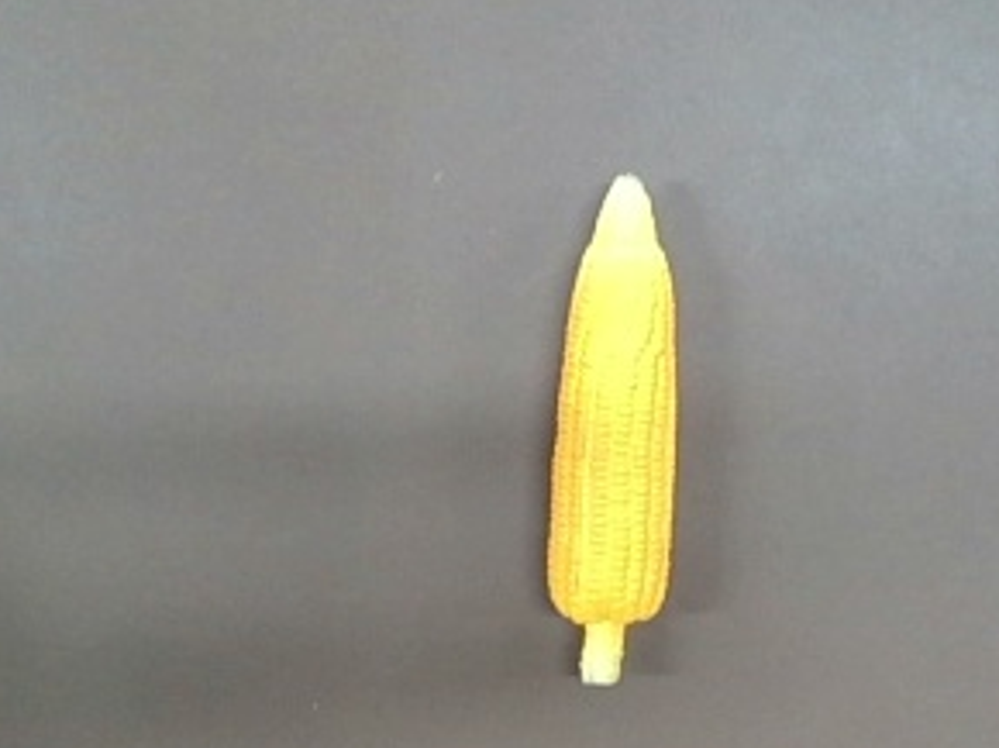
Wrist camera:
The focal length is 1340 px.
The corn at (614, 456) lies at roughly 53 cm from the camera.
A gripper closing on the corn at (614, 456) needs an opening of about 5 cm.
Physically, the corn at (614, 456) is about 21 cm in length.
